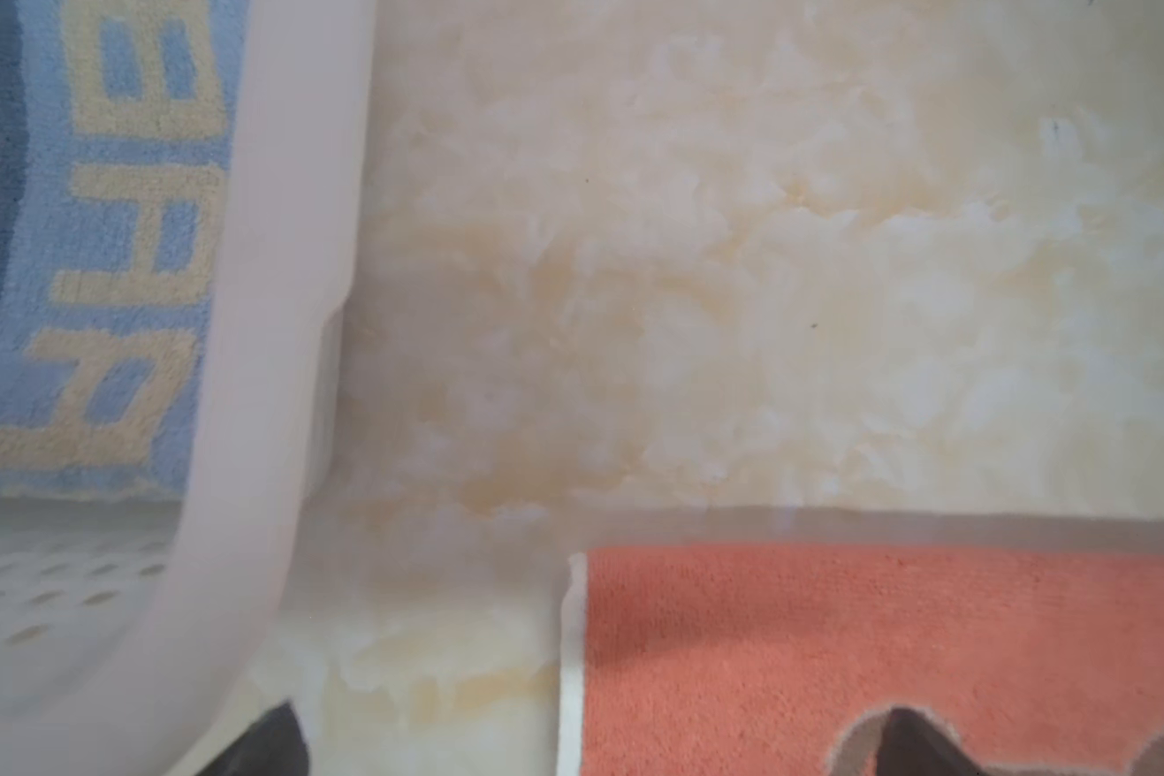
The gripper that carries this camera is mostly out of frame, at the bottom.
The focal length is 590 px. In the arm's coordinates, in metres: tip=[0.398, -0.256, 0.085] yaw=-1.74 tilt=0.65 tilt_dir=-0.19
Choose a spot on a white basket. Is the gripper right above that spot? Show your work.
White basket: pixel (271, 335)
Going straight down, the gripper lands at: (577, 653)
Offset right in the image: about -0.039 m
Offset up in the image: about 0.054 m
Image right, in the arm's axes = (cos(yaw), sin(yaw)) = (cos(-1.74), sin(-1.74)) = (-0.168, -0.986)
Image up, in the arm's axes = (-sin(yaw), cos(yaw)) = (0.986, -0.168)
Move = offset right * image right + offset up * image up = -0.039 * (-0.168, -0.986) + 0.054 * (0.986, -0.168) = (0.060, 0.029) m
New position = tip + move = (0.398, -0.256) + (0.060, 0.029) = (0.458, -0.227) m
Distance to move = sqrt(0.060^2 + 0.029^2) = 0.067 m
Lined up (within 0.02 m)? 0.067 >= 0.02, so no
